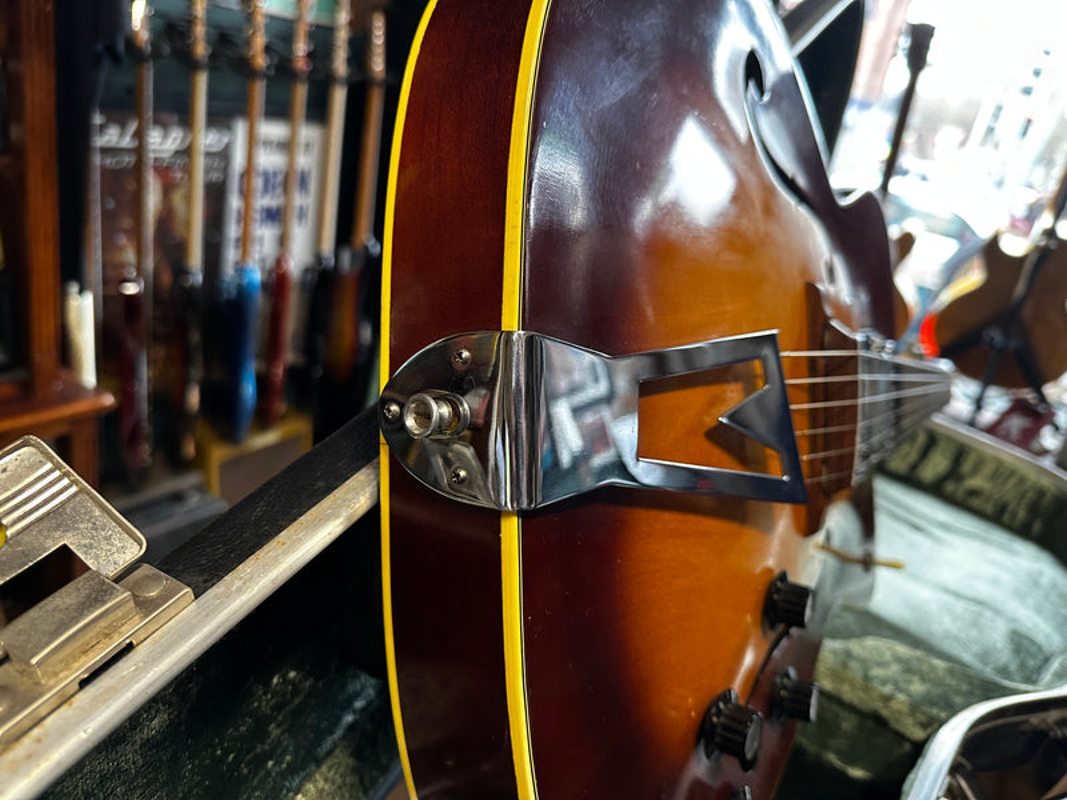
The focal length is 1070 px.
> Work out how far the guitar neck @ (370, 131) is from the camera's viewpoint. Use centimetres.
126.1
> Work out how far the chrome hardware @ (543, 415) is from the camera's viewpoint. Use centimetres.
38.8
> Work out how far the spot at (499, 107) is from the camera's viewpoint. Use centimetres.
39.1
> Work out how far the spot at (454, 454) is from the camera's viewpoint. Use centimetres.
39.2
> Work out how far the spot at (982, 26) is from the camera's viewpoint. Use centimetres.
148.4
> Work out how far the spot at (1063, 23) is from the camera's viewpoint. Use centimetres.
141.7
